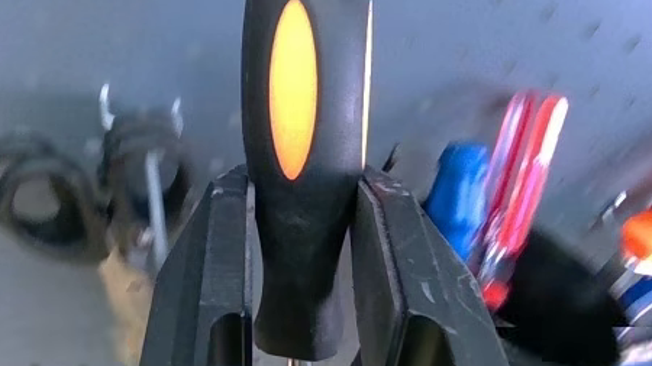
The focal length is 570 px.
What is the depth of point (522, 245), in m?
0.240
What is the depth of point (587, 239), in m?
0.329
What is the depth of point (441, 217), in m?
0.221
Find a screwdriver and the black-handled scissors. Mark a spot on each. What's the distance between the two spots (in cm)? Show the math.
Screwdriver: at (307, 5), depth: about 10.3 cm
Black-handled scissors: at (23, 156), depth: about 18.2 cm
Offset across the image: about 8.9 cm
Depth offset = 18.2 - 10.3 = 7.9 cm
Straight-line distance = sqrt(offset across the image^2 + depth offset^2) = sqrt(8.9^2 + 7.9^2) = 11.9 cm
